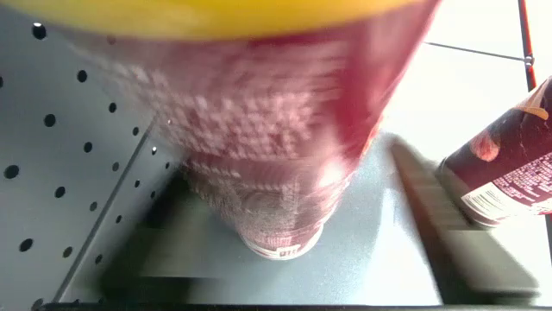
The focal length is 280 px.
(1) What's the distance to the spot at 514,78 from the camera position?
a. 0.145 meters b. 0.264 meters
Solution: b.
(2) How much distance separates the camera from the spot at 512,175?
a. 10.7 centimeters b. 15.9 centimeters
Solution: b.
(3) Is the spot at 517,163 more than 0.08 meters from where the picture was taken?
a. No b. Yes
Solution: b.
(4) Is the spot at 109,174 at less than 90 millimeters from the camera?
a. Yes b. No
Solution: b.
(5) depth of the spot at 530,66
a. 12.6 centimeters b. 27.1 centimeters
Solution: b.
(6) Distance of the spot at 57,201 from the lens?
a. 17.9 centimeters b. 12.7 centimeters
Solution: b.
